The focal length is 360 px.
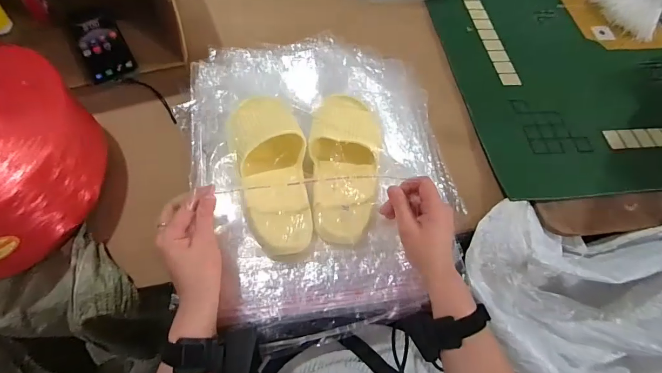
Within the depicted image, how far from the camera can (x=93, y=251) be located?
0.468 m

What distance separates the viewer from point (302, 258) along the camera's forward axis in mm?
476

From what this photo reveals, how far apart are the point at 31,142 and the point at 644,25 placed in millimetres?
1183

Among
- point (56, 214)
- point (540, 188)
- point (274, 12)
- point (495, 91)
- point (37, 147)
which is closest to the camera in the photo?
point (37, 147)

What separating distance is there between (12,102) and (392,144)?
19.92 inches

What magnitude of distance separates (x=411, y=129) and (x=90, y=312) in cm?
51.3

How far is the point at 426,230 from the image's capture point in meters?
0.444

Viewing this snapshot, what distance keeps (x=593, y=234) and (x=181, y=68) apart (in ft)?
2.405

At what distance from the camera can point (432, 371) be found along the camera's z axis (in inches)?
20.74

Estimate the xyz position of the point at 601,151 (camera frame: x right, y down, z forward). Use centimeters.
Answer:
(46.5, -6.0, 62.2)

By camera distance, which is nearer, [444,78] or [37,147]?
[37,147]

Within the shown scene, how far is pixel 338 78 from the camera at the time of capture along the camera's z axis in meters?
0.624

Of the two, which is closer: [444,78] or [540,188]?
[540,188]

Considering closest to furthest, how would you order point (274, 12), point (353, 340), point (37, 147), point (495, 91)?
point (37, 147), point (353, 340), point (495, 91), point (274, 12)

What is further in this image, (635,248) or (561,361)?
(561,361)

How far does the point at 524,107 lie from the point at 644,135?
251 millimetres

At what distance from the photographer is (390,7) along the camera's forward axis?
30.84 inches

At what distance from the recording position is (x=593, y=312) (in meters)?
0.661

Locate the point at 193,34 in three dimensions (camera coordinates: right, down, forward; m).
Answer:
(-0.265, -0.291, 0.695)

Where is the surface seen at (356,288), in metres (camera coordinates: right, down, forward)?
(0.032, 0.132, 0.468)

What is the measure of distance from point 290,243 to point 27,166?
0.310 metres

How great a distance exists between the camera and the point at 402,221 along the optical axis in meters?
0.453

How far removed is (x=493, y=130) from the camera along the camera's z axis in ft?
2.189
